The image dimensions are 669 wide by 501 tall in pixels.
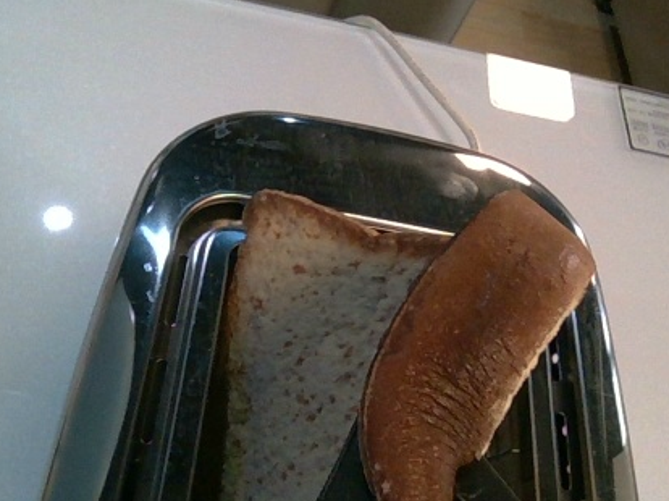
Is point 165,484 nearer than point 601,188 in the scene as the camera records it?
Yes

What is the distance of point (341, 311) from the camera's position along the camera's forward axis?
0.15 m

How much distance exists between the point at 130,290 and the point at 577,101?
0.48 meters

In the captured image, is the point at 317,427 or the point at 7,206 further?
the point at 7,206

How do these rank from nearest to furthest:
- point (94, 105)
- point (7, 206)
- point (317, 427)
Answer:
point (317, 427) < point (7, 206) < point (94, 105)

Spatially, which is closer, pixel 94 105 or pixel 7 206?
pixel 7 206

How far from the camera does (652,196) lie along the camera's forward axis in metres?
0.52

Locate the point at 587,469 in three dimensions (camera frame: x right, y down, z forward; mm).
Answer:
(71, 61, 174)

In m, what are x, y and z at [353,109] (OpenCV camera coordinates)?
(0.014, -0.106, 0.492)

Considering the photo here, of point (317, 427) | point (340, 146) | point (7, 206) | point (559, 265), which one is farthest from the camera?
point (7, 206)

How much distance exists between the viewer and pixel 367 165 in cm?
20.6

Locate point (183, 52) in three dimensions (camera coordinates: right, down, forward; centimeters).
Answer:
(-11.2, -14.6, 48.7)

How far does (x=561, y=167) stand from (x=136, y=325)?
1.390 feet

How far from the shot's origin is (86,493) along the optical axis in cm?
14.7

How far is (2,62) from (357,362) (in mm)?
411

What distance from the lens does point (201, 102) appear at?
0.47 m

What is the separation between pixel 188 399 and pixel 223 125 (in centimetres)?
8.9

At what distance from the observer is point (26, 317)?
36.0cm

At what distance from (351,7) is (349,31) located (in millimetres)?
211

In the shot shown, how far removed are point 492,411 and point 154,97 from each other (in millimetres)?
423

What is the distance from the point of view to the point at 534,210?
0.10 meters

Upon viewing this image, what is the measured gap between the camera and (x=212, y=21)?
1.669ft

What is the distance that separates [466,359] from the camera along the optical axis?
0.276 ft
